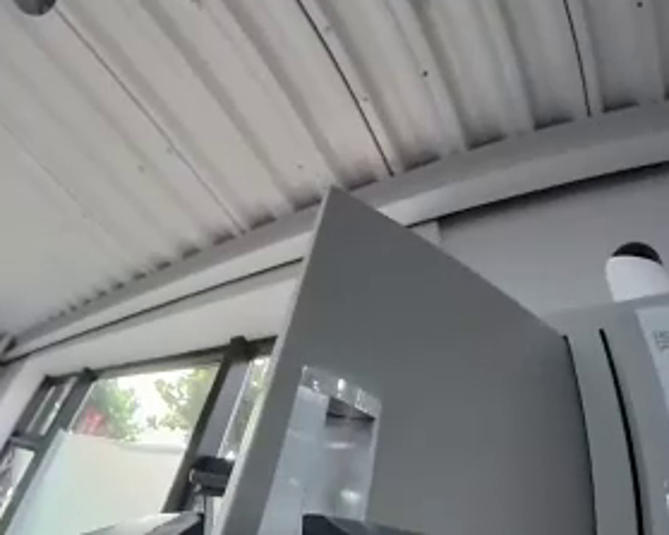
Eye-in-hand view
the point at (214, 317) depth value ... 1.7 m
the point at (58, 375)-the point at (125, 29) closer to camera ... the point at (125, 29)
range to the point at (504, 121) ... 1.2 m
measured distance the point at (15, 509) to the point at (58, 375) ... 1.4 m
measured depth of the point at (142, 454) ... 1.5 m
the point at (15, 509) camera range ... 1.5 m
viewer distance to the point at (161, 301) ... 1.8 m
range the point at (214, 317) to the point at (142, 454) ... 0.8 m
